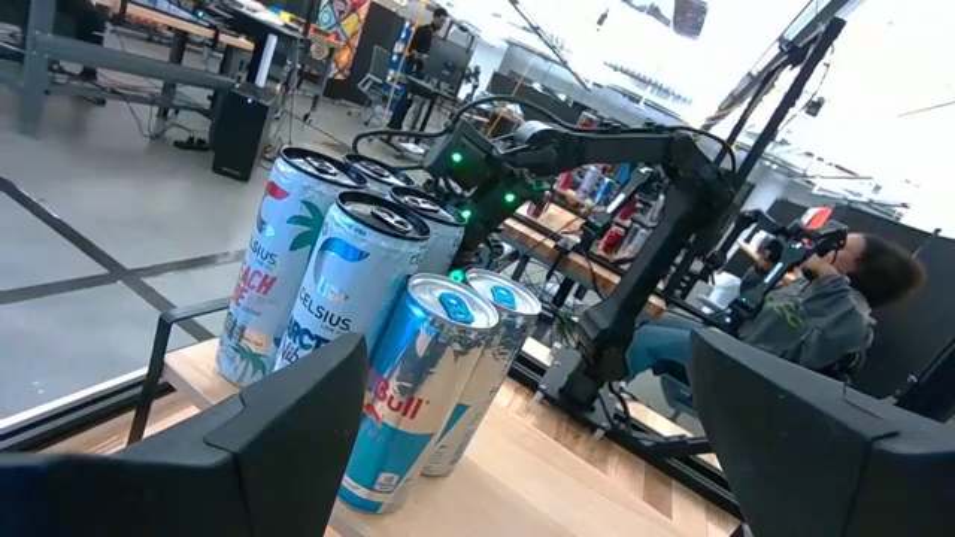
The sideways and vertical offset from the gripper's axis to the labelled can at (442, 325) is 1.2 inches to the left and 2.0 inches down.
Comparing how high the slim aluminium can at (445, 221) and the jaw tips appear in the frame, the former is higher.
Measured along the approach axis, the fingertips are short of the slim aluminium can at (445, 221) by 7.5 inches.
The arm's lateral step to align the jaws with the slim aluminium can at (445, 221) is 1.3 inches to the left.
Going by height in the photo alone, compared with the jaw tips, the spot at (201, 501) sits lower.
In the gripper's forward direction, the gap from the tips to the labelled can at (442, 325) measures 4.7 inches.
